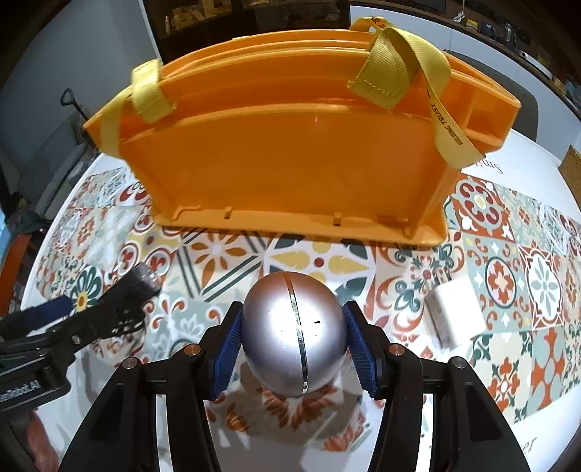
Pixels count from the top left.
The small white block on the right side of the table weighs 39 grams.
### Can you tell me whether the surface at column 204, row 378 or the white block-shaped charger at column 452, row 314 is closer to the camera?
The surface at column 204, row 378.

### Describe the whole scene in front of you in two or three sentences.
A table with a colourful floral patchwork pattern holds a large plastic bin with ribbon-like straps, a small white block and a dark object off to the left. In the foreground, my black gripper fingers are on either side of a shiny rounded object with a dark line down its front. Other items and dark furniture can be partly seen around the edges of the view.

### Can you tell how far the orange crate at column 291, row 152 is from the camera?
Roughly 12.3 centimeters from the viewpoint.

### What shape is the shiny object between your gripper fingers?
Round, like a ball

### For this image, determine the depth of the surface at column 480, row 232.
Its depth is about 17.3 centimeters.

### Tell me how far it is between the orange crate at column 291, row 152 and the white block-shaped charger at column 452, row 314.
Just about 15.0 centimeters.

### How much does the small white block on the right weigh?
The small white block weighs 39 grams.

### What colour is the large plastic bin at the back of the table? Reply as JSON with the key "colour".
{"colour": "orange"}

